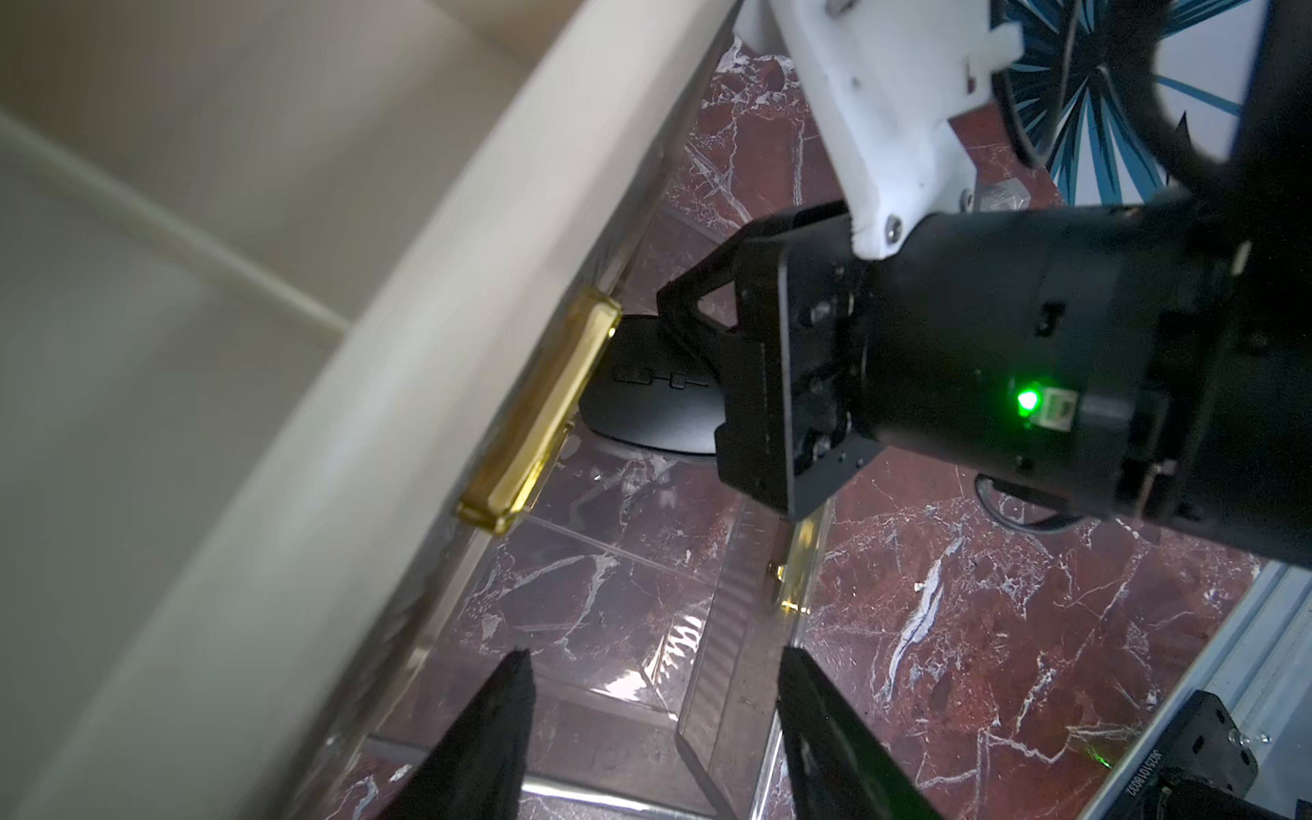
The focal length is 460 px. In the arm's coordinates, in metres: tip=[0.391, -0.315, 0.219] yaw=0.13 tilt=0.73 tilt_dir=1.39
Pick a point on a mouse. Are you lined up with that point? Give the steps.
Mouse: pixel (638, 419)
Where the gripper would land if it went straight down: (568, 569)
Offset right in the image ≈ 0.017 m
Offset up in the image ≈ 0.067 m
Image right, in the arm's axes = (cos(yaw), sin(yaw)) = (cos(0.13), sin(0.13)) = (0.992, 0.130)
Image up, in the arm's axes = (-sin(yaw), cos(yaw)) = (-0.130, 0.992)
Move = offset right * image right + offset up * image up = 0.017 * (0.992, 0.130) + 0.067 * (-0.130, 0.992) = (0.008, 0.069) m
New position = tip + move = (0.391, -0.315) + (0.008, 0.069) = (0.399, -0.246) m
Length of the move = sqrt(0.008^2 + 0.069^2) = 0.069 m
Lined up (within 0.02 m)? 0.069 >= 0.02, so no
